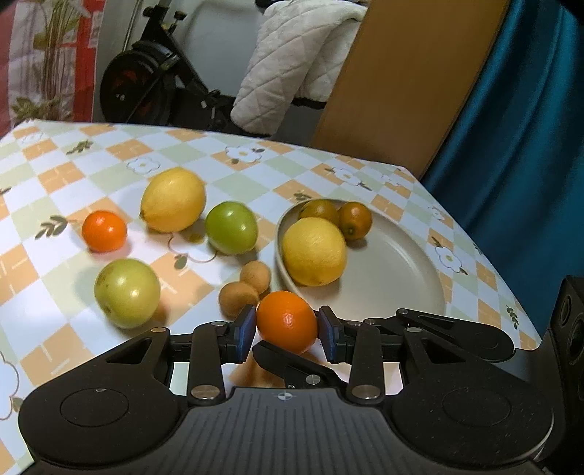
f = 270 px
Prompt: Which way must the green fruit at pixel column 230, row 227 move to reach the plate at pixel column 402, row 278, left or right?
Response: right

Prompt: From the viewpoint of the camera, is the pale apple to the right or left of the lemon?
Response: left

Prompt: Is the lemon skinnier than 8 cm? True or false?
Response: true

Prompt: In this wrist-camera image, is the plate at pixel column 402, row 278 closer to the camera than the pale apple or farther from it?
Response: farther

